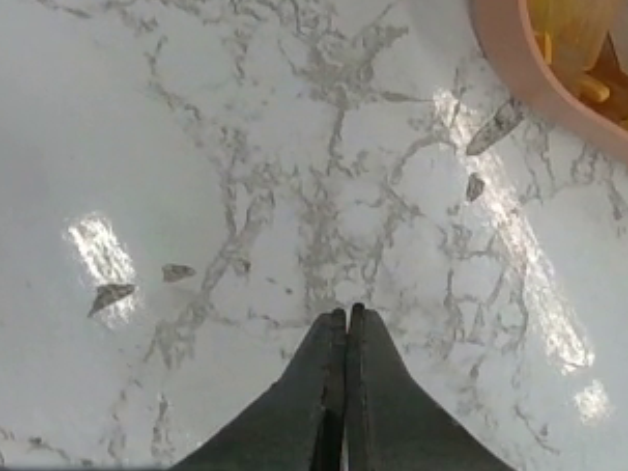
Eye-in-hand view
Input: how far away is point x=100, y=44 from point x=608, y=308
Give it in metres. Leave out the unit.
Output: 0.176
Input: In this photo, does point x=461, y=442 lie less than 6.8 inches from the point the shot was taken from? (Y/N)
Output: Y.
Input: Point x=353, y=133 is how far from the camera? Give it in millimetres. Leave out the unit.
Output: 239
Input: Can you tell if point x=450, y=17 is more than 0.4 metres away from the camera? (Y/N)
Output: N.
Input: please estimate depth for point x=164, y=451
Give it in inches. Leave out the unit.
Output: 9.8
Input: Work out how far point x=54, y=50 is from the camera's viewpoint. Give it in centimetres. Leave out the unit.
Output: 22.4
